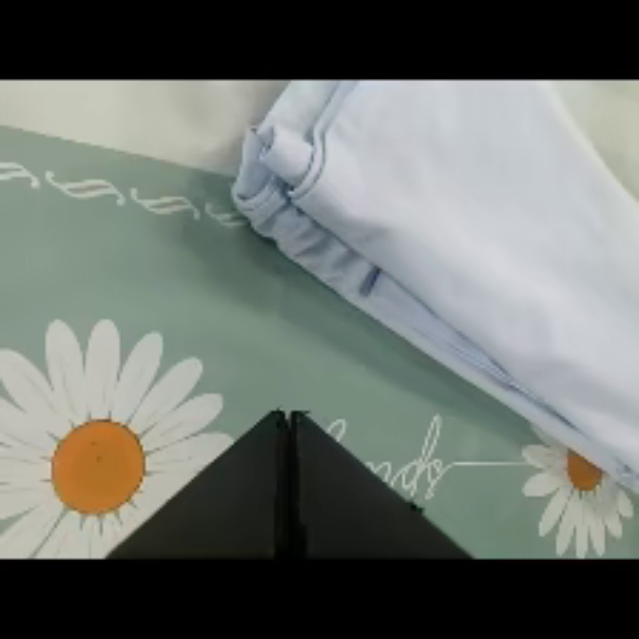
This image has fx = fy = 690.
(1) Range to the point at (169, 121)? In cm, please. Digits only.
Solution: 30.2
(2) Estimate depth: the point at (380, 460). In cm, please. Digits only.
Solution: 35.4
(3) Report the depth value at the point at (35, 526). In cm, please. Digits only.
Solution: 26.5
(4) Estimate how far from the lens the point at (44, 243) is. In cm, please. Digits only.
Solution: 27.2
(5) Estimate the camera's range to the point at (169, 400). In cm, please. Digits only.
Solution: 29.6
